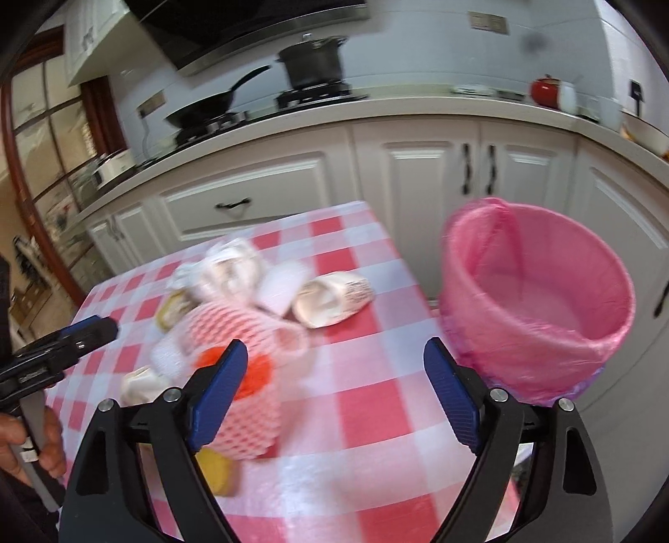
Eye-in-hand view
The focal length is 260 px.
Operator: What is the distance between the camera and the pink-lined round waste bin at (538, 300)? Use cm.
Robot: Close to 31.9 cm.
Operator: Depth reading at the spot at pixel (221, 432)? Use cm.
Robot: It's 13.8 cm away.
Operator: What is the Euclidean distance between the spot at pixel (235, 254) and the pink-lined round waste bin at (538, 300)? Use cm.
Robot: roughly 43.8 cm
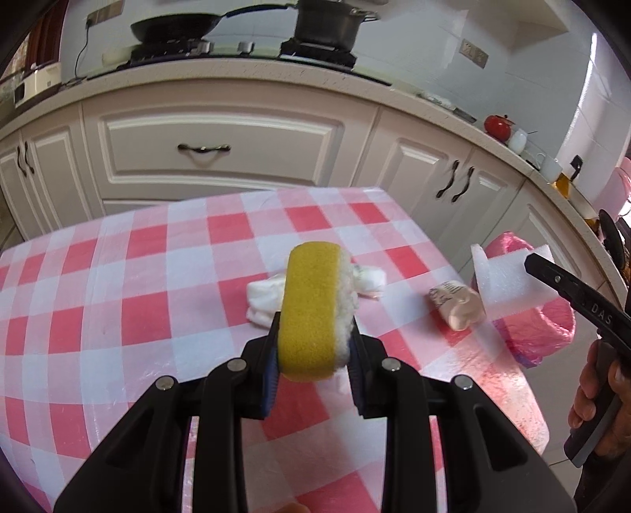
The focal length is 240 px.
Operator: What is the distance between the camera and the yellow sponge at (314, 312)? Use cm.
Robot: Close to 10.0 cm.
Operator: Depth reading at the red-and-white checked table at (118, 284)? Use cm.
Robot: It's 20.8 cm away.
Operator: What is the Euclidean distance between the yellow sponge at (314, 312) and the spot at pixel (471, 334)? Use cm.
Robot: roughly 28.5 cm
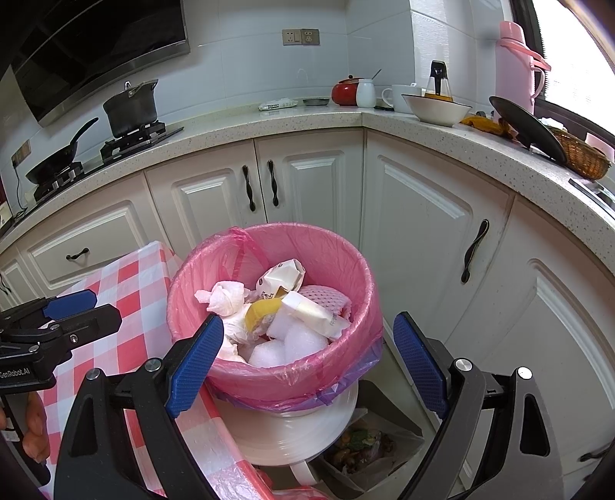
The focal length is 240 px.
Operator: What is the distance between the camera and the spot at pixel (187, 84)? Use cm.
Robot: Close to 75.5 cm.
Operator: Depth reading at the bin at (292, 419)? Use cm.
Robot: It's 30.6 cm away.
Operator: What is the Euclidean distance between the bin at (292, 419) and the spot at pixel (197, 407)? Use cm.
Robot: roughly 16.9 cm
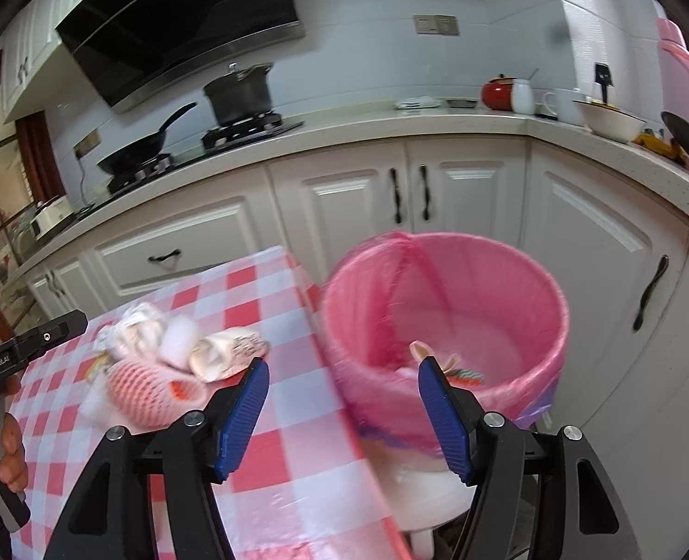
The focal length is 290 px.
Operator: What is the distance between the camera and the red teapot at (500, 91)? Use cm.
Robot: Close to 66.4 cm.
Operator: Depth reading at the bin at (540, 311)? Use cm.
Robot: It's 24.8 cm away.
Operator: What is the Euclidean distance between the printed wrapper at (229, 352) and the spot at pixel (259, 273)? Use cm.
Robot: roughly 22.3 cm
